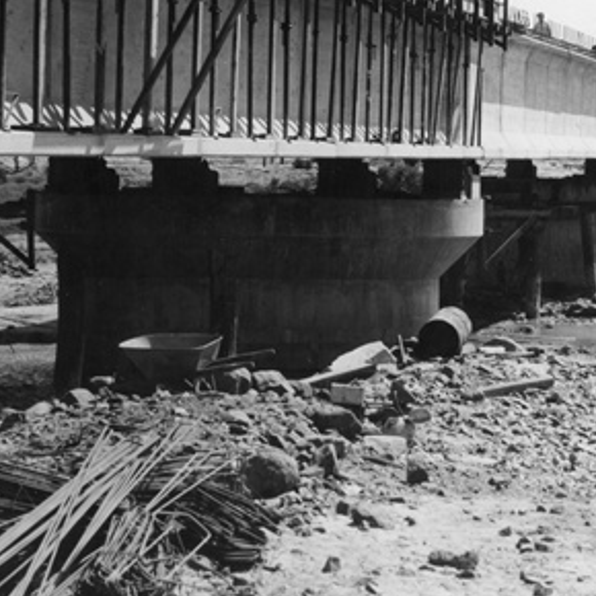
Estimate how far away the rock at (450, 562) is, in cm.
1071.9
